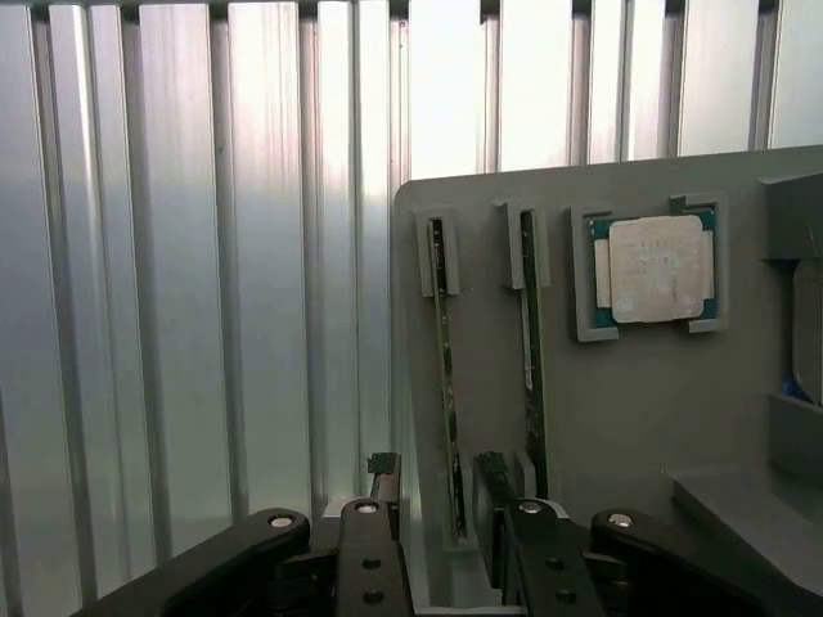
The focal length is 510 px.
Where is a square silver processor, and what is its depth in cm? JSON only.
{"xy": [659, 269], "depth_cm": 20.9}
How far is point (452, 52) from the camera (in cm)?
22.3
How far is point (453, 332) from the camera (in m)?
0.225
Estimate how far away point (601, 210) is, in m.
0.210
